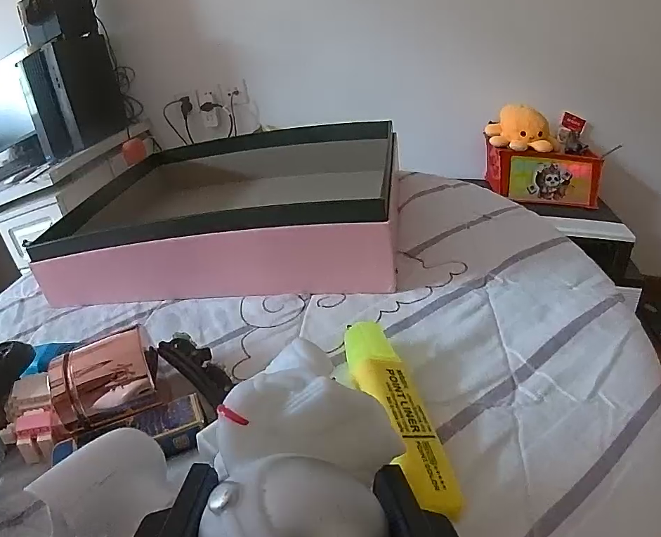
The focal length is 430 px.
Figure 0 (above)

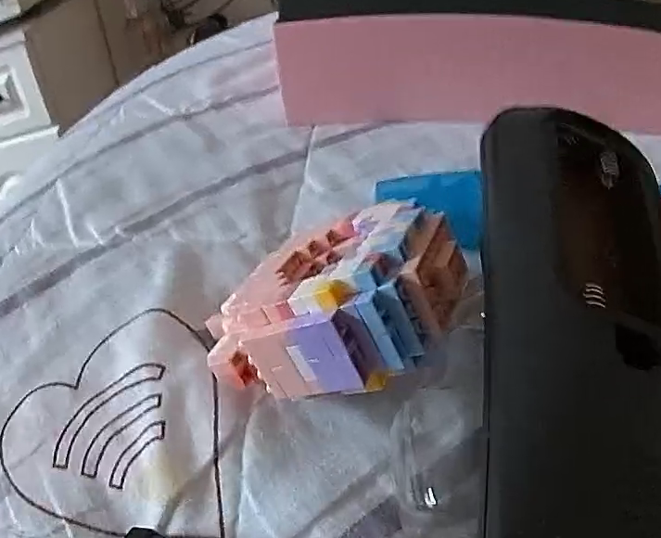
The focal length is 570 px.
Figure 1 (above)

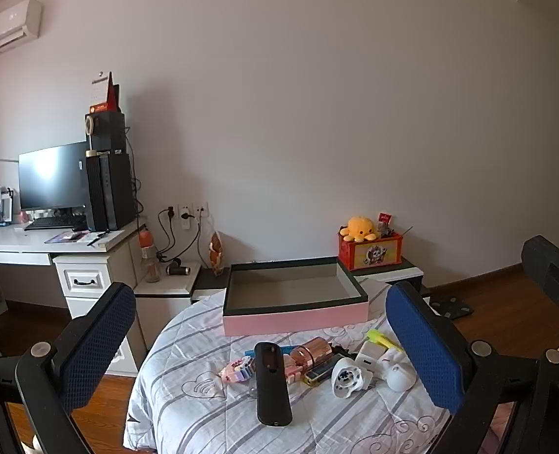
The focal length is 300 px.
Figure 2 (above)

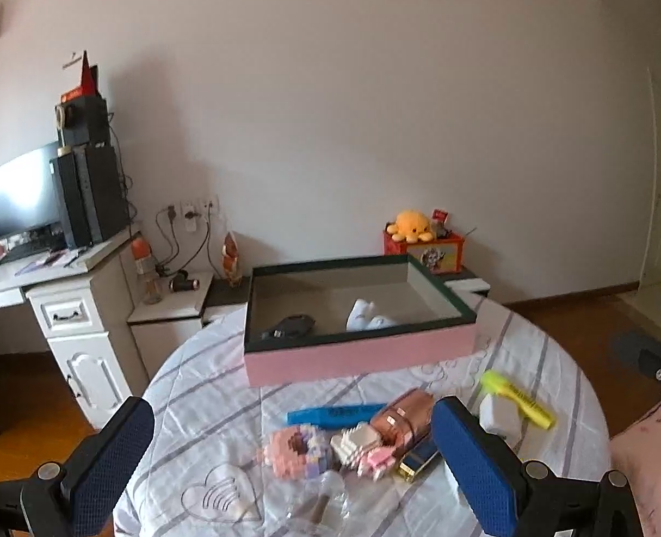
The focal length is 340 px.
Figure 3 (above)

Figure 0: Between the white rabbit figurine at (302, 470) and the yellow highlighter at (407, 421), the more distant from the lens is the yellow highlighter.
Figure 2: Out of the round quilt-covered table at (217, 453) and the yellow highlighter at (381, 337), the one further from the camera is the yellow highlighter.
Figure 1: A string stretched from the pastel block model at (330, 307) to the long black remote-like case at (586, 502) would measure 0.057 m.
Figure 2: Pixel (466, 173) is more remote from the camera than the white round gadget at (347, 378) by 1.347 m.
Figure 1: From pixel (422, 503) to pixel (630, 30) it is 0.178 m.
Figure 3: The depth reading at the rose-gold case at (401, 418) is 0.257 m.
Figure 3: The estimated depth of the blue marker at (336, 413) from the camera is 0.296 m.
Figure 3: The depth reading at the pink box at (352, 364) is 0.364 m.
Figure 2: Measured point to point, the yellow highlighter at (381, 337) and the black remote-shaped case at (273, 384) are 0.212 m apart.
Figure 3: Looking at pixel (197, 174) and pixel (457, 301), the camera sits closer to pixel (457, 301).
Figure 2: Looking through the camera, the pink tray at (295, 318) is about 0.545 m away.
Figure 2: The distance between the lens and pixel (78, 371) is 0.066 m.
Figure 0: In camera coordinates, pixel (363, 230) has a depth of 0.240 m.
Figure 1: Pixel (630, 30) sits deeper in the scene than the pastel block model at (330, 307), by 0.069 m.
